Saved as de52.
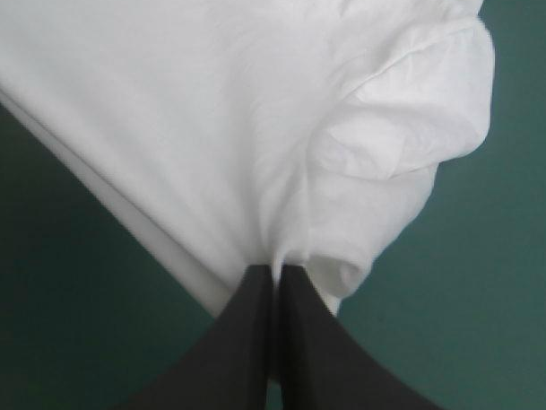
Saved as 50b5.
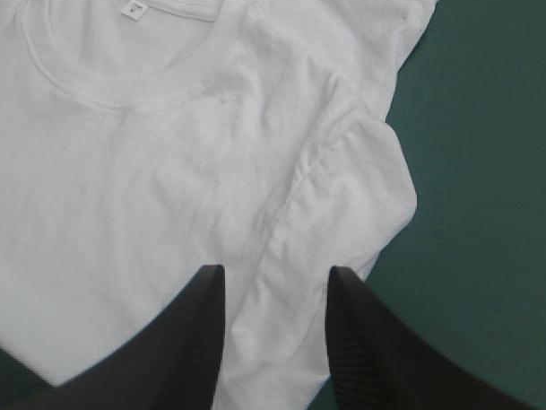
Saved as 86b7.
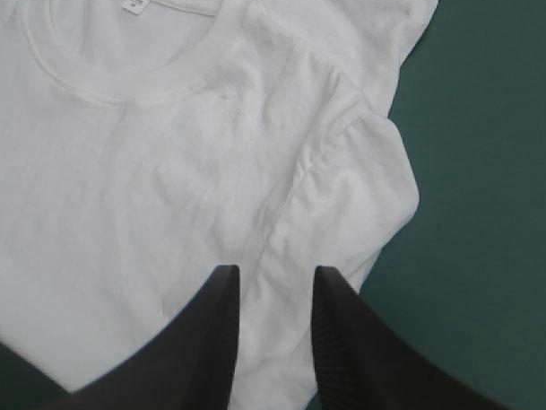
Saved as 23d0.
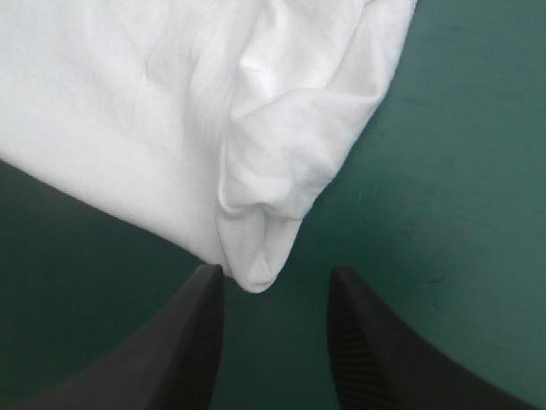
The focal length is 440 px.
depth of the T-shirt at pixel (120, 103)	7.7 in
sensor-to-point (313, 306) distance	7.6 in
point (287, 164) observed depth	6.0 in
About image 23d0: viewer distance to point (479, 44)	6.9 in
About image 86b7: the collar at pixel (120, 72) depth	12.1 in
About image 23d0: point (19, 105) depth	8.0 in
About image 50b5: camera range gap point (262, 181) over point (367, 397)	7.8 in
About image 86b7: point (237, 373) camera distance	9.1 in
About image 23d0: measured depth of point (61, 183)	7.8 in
